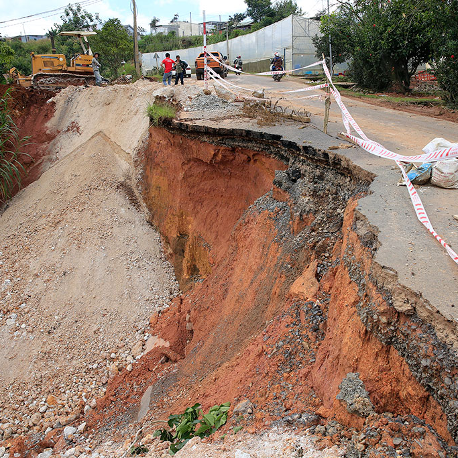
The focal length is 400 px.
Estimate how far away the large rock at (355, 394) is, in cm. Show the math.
Opposite edges: (346, 374), (367, 416)
Physical size ≈ 31.2 cm
Apparent size = √((367 - 346)² + (416 - 374)²) = 47 px
Depth = focal length × physical size / apparent size = 400 × 31.2 / 47 = 265.5 cm
